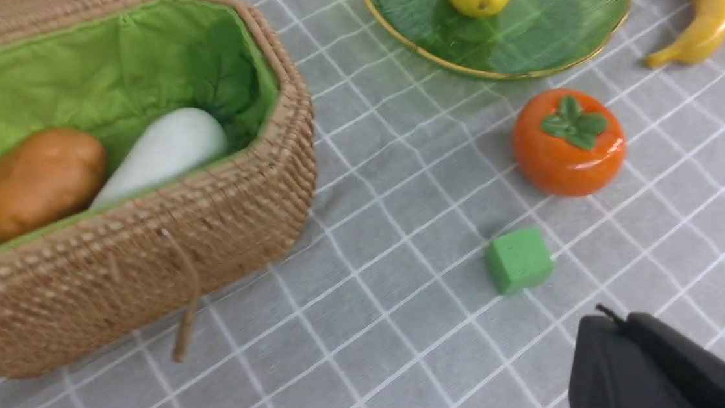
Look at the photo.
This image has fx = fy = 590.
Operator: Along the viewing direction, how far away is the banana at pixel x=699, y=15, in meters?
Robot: Estimated at 0.555 meters.
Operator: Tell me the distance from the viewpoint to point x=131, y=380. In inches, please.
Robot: Close to 15.7 inches.
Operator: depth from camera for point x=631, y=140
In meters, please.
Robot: I'd say 0.525 meters.
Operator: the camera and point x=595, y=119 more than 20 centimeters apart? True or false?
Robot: true
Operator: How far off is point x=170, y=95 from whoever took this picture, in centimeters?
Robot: It's roughly 44.6 centimeters from the lens.
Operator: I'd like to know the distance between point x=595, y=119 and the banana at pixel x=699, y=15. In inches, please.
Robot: Somewhere around 9.1 inches.
